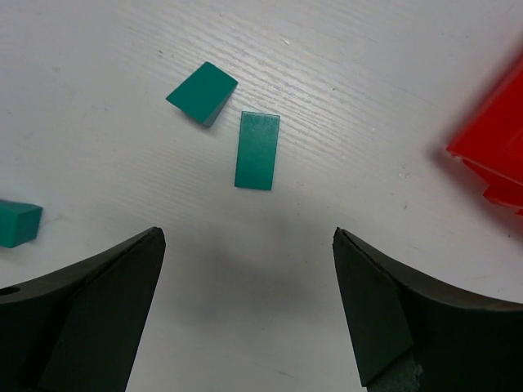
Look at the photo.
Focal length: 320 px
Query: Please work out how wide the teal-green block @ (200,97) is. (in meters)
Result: About 0.028 m, judging by the image.
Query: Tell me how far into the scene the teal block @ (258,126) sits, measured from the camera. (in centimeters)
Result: The depth is 20.9 cm.
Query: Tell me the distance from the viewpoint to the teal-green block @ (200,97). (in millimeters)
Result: Depth: 193 mm.
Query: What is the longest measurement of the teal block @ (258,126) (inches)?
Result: 1.9 in end to end.
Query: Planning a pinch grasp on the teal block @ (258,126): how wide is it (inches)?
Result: Probably around 1.0 in.
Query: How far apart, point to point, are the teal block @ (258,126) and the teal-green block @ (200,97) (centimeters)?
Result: Just about 4.1 cm.
